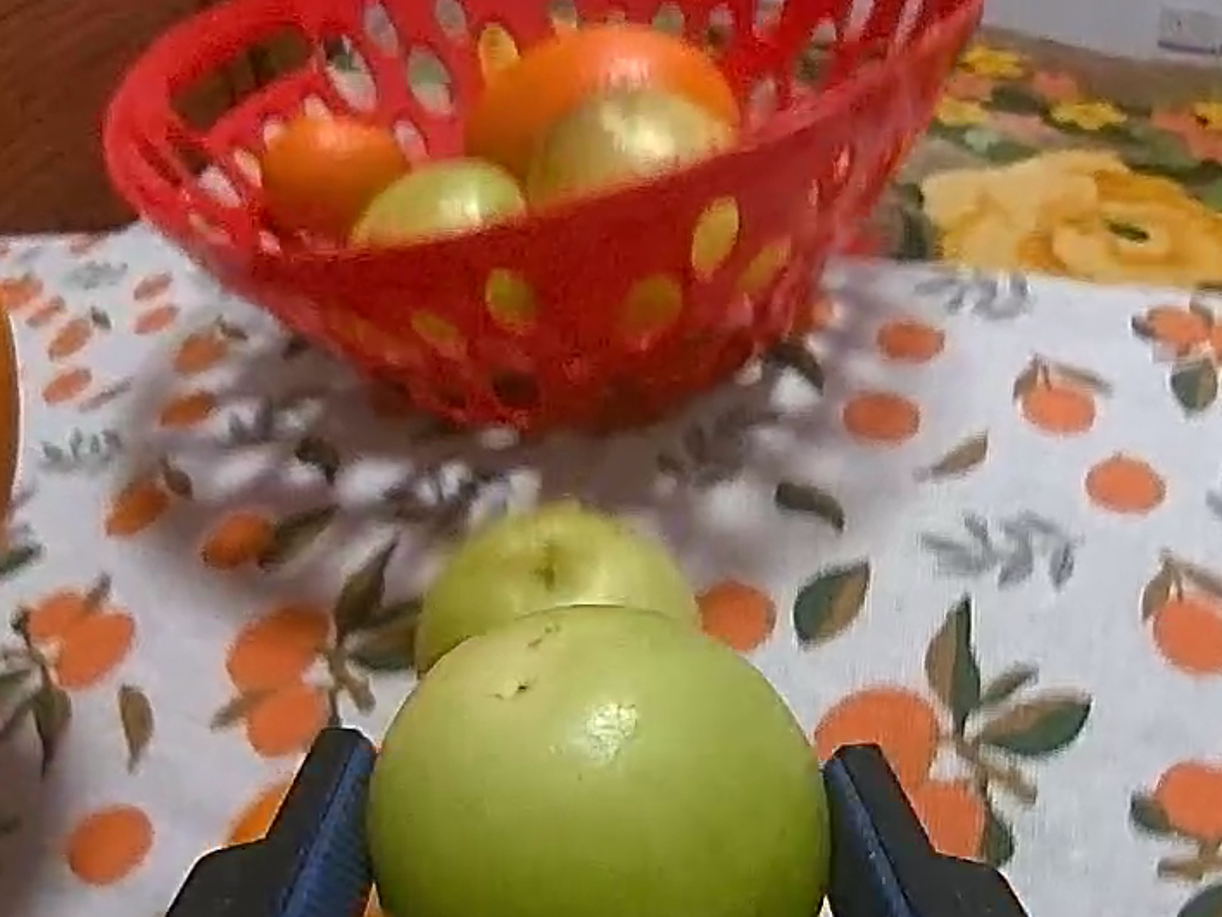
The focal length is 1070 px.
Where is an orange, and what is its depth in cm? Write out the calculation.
Pixel: (323, 166)
Edges: (273, 222), (369, 122)
Size in the image = √((369 - 273)² + (222 - 122)²) = 139 px
Actual size ≈ 4.1 cm
Depth = focal length × actual size / size in the image = 1070 × 4.1 / 139 = 31.6 cm
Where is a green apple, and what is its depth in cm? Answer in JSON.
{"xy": [591, 805], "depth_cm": 9.7}
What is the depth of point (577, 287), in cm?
20.7
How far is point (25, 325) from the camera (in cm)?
40.3
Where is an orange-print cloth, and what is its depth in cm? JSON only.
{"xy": [1127, 563], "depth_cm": 22.0}
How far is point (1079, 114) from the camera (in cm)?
102.4
